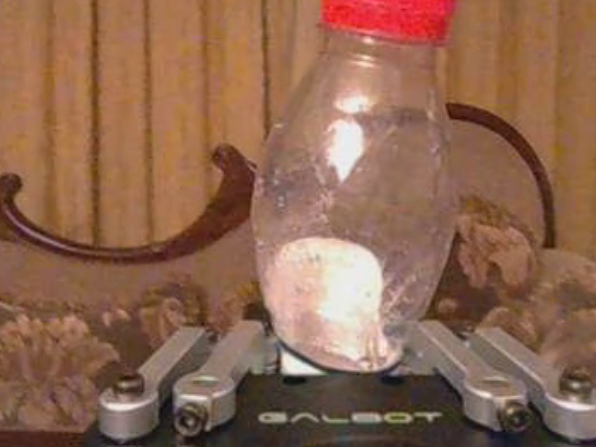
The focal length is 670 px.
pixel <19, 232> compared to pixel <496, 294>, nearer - pixel <496, 294>
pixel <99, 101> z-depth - 2.16 metres
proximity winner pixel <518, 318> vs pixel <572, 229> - pixel <518, 318>
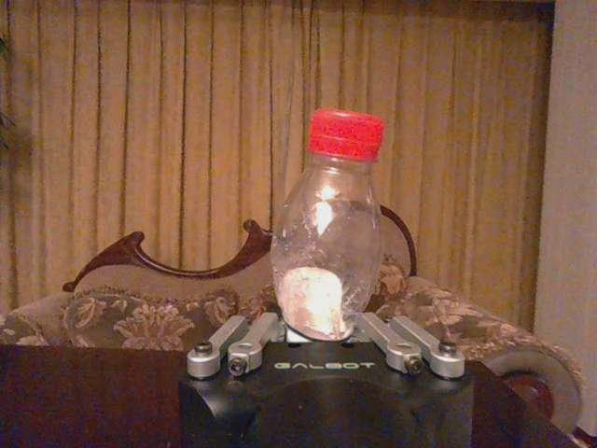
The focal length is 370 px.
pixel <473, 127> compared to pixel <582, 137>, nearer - pixel <582, 137>
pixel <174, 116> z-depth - 2.25 metres
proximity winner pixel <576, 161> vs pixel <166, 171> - pixel <576, 161>
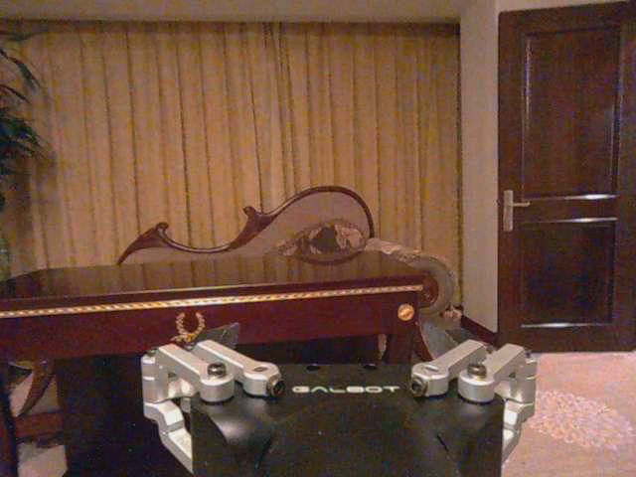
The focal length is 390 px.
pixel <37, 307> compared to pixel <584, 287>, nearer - pixel <37, 307>
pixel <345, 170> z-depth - 3.12 metres
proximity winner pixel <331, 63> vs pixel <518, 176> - pixel <518, 176>
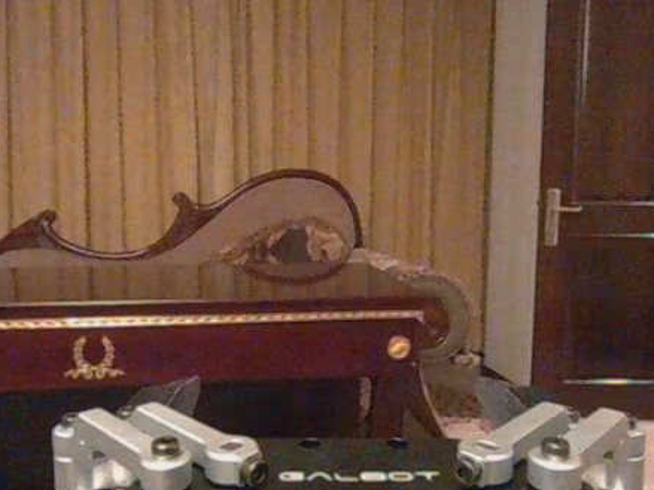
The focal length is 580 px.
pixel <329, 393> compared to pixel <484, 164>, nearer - pixel <329, 393>
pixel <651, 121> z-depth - 2.44 metres
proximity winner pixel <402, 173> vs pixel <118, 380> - pixel <118, 380>
